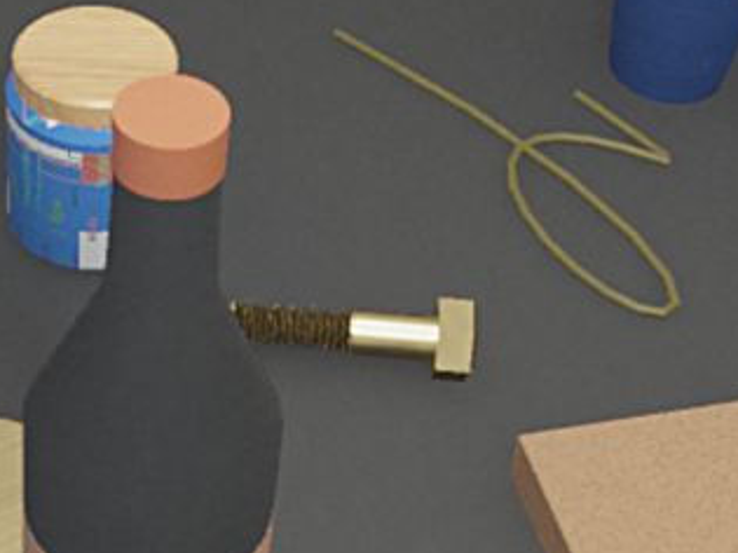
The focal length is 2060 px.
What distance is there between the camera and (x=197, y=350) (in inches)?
22.15

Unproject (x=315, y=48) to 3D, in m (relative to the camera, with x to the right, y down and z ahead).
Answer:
(-0.027, -0.116, 1.046)

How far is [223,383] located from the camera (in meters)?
0.572

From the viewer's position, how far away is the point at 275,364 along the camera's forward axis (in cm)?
88.2

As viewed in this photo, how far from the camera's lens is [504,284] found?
0.933 meters

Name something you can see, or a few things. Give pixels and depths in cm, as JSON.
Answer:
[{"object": "bottle", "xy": [151, 467], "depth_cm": 57.0}, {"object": "jar", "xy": [71, 125], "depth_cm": 85.2}]

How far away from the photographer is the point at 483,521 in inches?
32.72

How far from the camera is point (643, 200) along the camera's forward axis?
987mm

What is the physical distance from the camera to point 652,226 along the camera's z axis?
3.194 feet

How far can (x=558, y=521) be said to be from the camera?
2.637 ft
